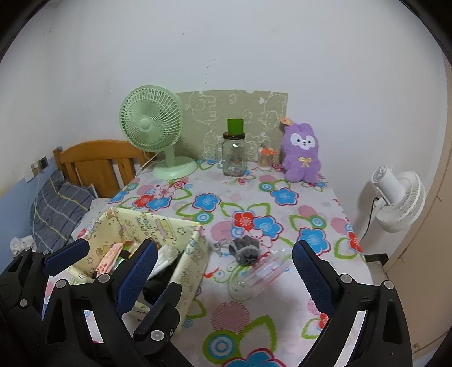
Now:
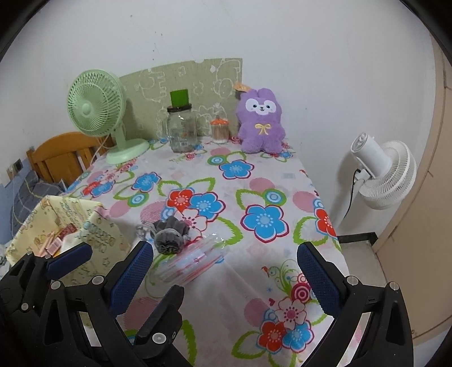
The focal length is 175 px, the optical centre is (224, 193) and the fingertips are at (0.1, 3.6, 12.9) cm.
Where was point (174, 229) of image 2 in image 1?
[255, 246]
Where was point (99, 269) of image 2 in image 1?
[194, 280]
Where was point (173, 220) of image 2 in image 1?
[250, 239]
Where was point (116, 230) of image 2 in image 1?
[206, 246]
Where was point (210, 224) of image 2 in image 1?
[274, 242]
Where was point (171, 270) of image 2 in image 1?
[254, 278]
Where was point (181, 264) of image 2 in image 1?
[262, 274]
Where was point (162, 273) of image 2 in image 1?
[247, 281]
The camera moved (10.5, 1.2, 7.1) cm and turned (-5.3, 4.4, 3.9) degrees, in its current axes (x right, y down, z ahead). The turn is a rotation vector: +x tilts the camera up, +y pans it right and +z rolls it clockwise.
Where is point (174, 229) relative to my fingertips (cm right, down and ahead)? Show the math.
In image 1: (255, 246)
Lens distortion: small
Corrected for the turn = (255, 246) rotated by (5.3, -4.4, -3.9) degrees = (244, 227)
Parallax in x = 244 − 174 = 70 px
Pixels from centre = 244 − 224 = 20 px
Depth = (focal length × move right − pixels from centre × move ahead) / parallax = (175 × 10.5 − 20 × 7.1) / 70 = (1837.5 − 142) / 70 = 1695.5 / 70 = 24.2 cm
Right of the camera ≈ -7.3 cm
Down from the camera ≈ 5.2 cm
Offset = (right, down, depth) − fingertips = (-7.3, 5.2, 24.2) − (0.1, 3.6, 12.9) = (-7.4, 1.6, 11.3) cm
Between the fingers? no
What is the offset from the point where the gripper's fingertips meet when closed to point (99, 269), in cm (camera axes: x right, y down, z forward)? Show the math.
In image 1: (194, 280)
Lens distortion: too large to triangulate
Depth by eye ≈ 16.3 cm
Right of the camera ≈ -16.0 cm
Down from the camera ≈ 9.7 cm
Offset = (right, down, depth) − fingertips = (-16.0, 9.7, 16.3) − (0.1, 3.6, 12.9) = (-16.1, 6.1, 3.4) cm
Between the fingers? no
